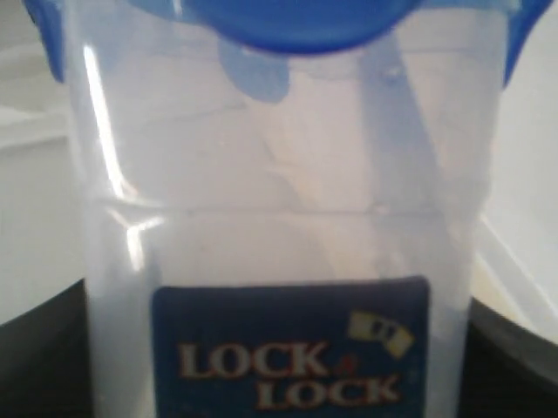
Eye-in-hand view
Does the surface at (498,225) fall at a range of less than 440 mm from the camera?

Yes.

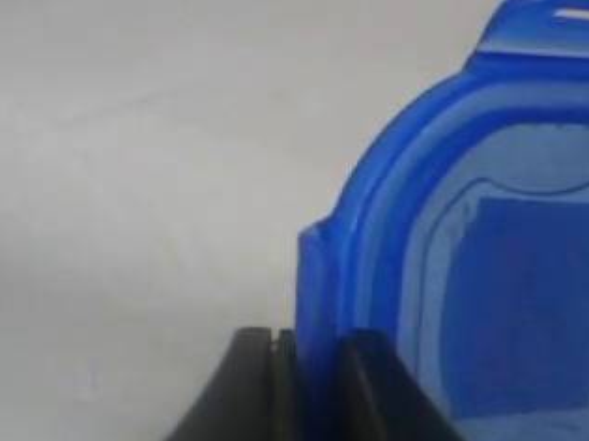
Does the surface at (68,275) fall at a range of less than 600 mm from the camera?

Yes.

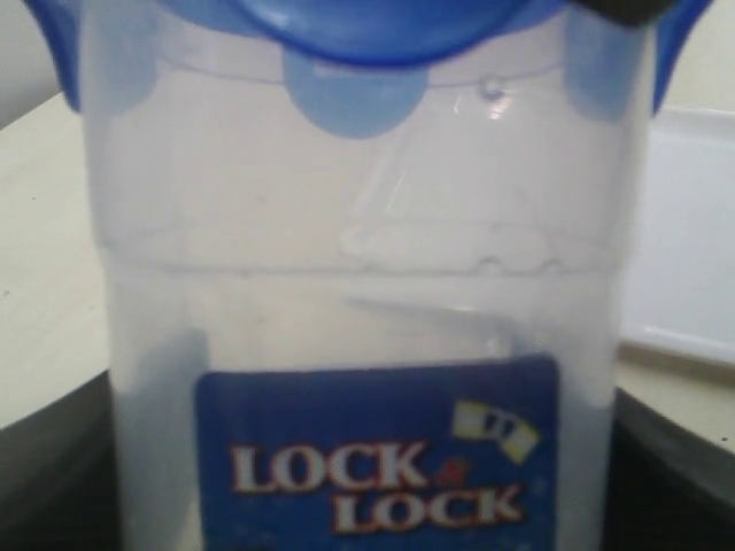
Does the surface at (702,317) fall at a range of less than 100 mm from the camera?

No.

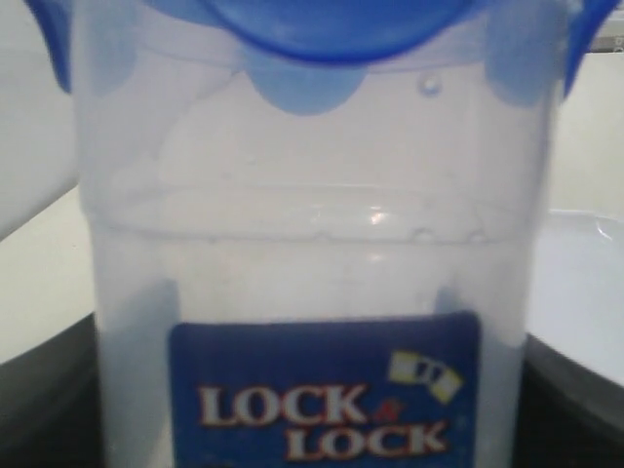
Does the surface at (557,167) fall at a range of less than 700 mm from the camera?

Yes.

